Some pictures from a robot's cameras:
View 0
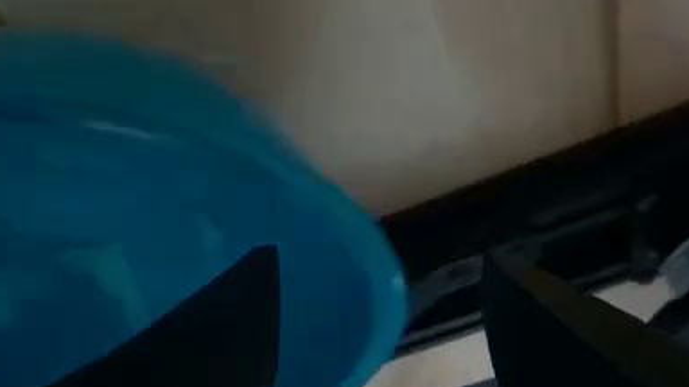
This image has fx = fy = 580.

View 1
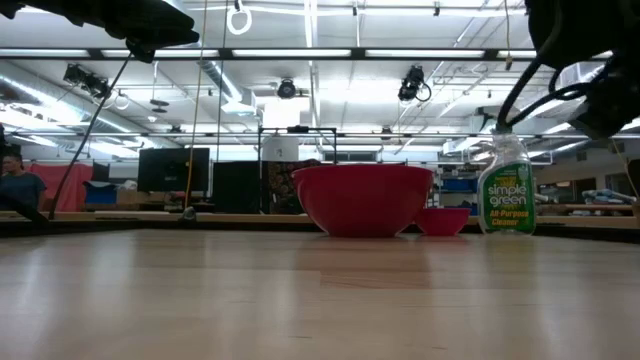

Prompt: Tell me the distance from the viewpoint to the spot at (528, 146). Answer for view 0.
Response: It's 20.3 cm away.

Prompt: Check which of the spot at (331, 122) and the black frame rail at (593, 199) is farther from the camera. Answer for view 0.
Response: That's the black frame rail at (593, 199).

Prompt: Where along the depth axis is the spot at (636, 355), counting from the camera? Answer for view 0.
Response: The spot at (636, 355) sits about 6.6 cm away.

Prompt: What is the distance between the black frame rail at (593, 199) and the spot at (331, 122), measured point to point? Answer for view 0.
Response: Close to 9.9 cm.

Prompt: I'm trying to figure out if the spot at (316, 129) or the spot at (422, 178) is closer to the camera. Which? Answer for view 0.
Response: Pretty sure it's the spot at (316, 129).

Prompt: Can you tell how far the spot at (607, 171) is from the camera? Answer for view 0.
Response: Somewhere near 20.4 cm.

